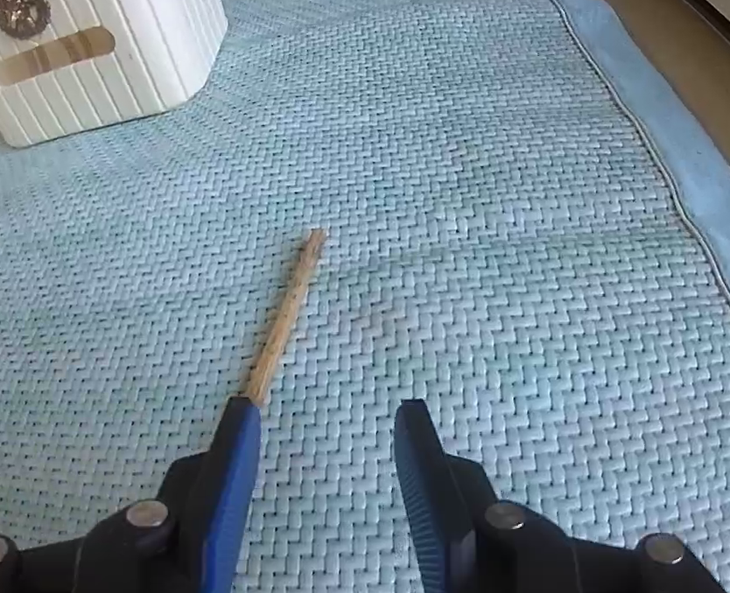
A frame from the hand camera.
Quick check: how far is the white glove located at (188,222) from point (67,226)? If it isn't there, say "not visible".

not visible

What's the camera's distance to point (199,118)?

279 millimetres

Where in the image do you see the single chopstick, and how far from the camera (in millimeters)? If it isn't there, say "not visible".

(285,317), 188 millimetres

